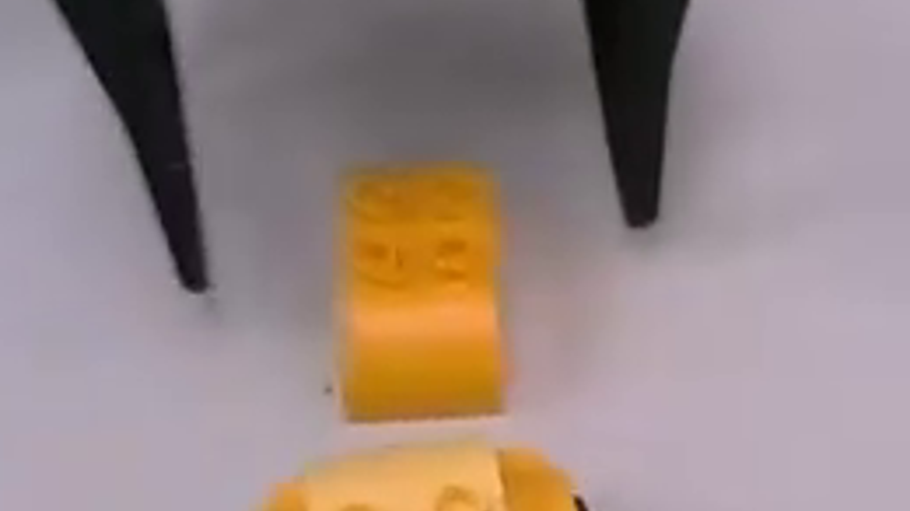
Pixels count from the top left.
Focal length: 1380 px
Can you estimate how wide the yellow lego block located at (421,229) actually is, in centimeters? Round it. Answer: Around 3cm, I'd say.
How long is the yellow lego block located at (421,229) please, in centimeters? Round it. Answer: close to 5cm
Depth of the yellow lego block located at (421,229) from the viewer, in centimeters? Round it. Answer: Estimated at 28cm.
